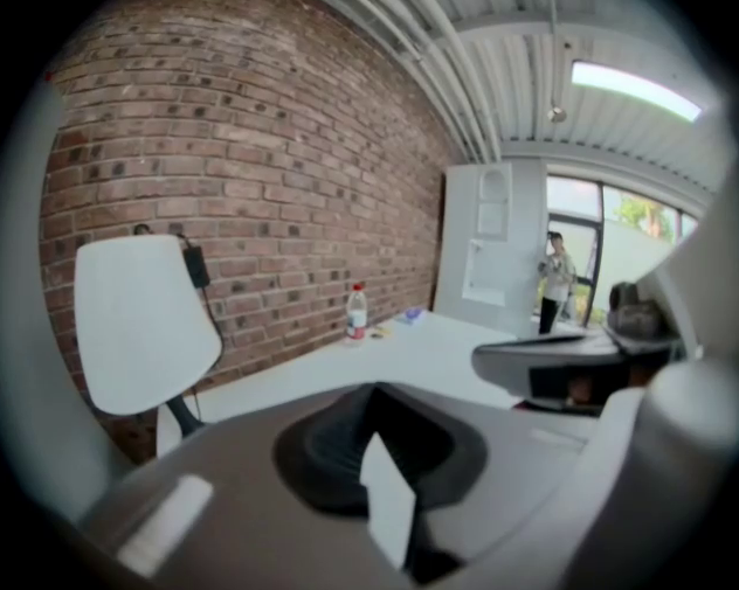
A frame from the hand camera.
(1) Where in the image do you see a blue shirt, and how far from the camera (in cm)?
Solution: no blue shirt in view
(2) How far back from the lens is the surface at (428, 335)? (Unit: cm)
Solution: 72.6 cm
(3) Give a pixel on a bottle, and its distance along the optical axis in cm.
Solution: (357, 316), 57.2 cm
